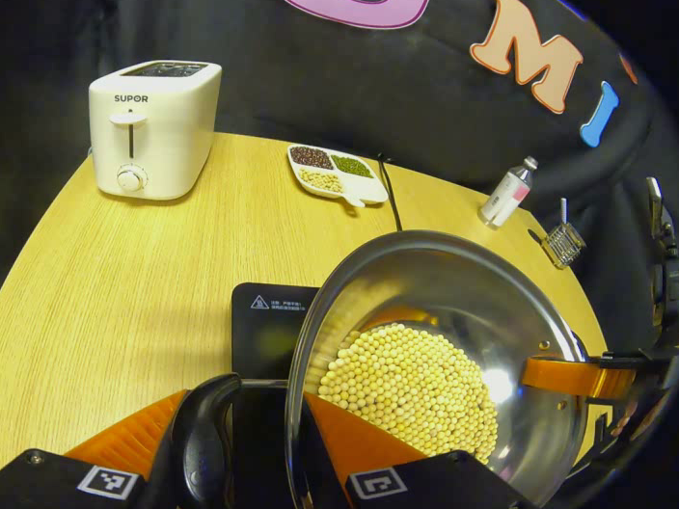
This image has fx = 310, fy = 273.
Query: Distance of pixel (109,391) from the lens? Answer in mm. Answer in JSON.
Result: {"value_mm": 158}
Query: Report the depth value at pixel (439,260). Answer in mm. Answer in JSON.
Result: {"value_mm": 207}
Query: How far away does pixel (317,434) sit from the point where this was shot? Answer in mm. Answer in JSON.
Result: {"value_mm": 93}
